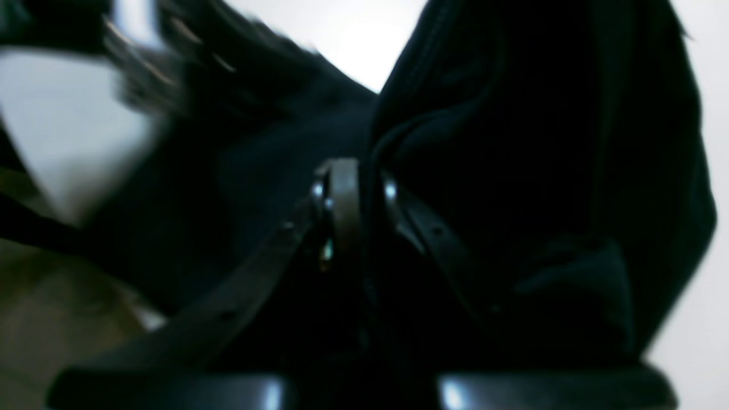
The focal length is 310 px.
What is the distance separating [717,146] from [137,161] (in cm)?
40.0

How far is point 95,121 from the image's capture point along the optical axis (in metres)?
0.222

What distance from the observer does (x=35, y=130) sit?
22.2 centimetres

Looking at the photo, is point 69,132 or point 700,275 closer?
point 700,275

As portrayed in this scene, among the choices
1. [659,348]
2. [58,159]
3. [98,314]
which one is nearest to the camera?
[659,348]

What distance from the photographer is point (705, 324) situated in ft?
0.601

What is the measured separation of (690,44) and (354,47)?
0.256 m

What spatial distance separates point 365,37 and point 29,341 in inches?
50.48

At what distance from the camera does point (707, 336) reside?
0.597ft

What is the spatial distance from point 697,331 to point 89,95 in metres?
0.433

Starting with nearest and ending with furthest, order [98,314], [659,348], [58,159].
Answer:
1. [659,348]
2. [58,159]
3. [98,314]

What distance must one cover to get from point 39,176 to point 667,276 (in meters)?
0.408

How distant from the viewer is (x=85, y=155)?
0.215 metres

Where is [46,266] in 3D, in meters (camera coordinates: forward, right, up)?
(0.934, -0.968, -0.186)

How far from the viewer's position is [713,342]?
0.181m

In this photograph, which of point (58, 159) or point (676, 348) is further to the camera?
point (58, 159)

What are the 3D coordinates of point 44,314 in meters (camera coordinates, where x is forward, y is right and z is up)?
(0.904, -0.946, -0.320)

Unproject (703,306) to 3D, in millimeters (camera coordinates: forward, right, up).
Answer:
(184, 204, -61)

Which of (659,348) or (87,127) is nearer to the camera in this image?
(659,348)

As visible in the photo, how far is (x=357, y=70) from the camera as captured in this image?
0.230 meters

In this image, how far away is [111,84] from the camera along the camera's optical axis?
228mm

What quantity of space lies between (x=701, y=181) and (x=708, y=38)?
13.4cm

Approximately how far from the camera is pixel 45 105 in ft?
0.743
